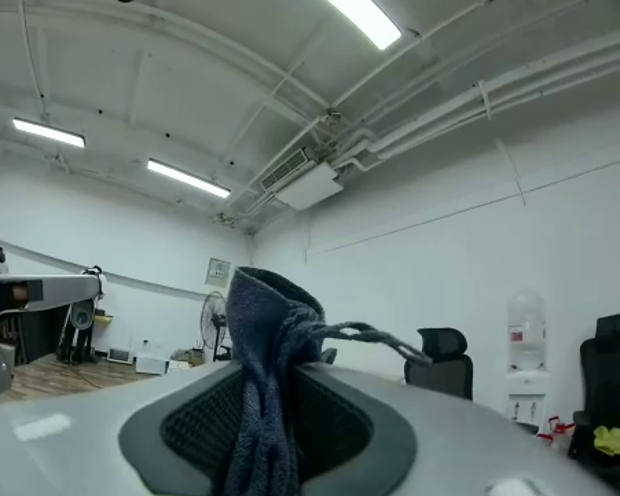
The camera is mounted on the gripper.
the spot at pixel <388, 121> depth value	224.9 centimetres
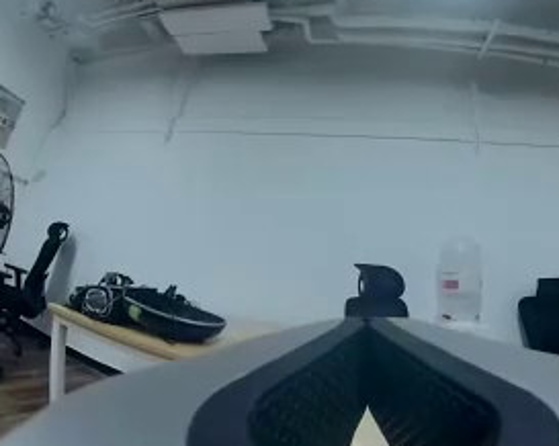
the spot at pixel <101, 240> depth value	289.6 centimetres
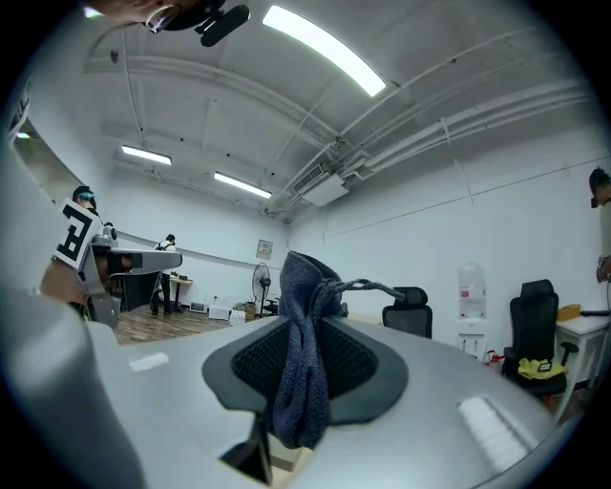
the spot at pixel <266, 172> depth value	297.2 centimetres
